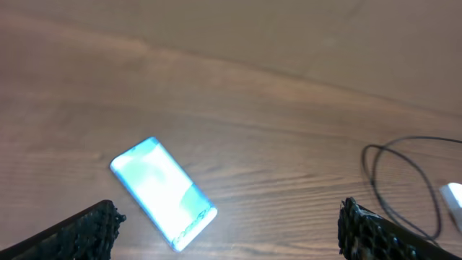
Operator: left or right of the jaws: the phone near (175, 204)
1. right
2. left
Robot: 2
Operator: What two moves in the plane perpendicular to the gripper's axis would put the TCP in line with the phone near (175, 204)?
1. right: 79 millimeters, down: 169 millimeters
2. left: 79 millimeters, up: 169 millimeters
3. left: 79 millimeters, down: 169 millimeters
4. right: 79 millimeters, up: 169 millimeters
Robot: 3
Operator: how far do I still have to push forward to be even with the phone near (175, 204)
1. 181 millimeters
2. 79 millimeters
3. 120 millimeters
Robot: 1
